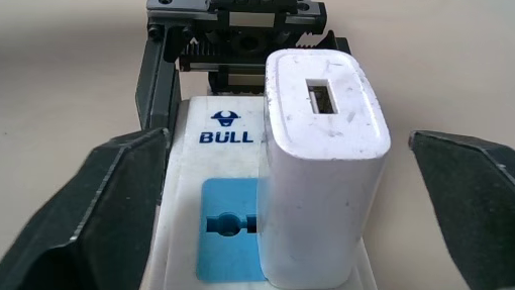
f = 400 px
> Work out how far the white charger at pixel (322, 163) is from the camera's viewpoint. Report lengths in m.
0.081 meters
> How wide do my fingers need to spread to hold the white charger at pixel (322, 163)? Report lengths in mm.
24 millimeters
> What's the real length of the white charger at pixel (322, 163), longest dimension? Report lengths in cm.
6.2 centimeters
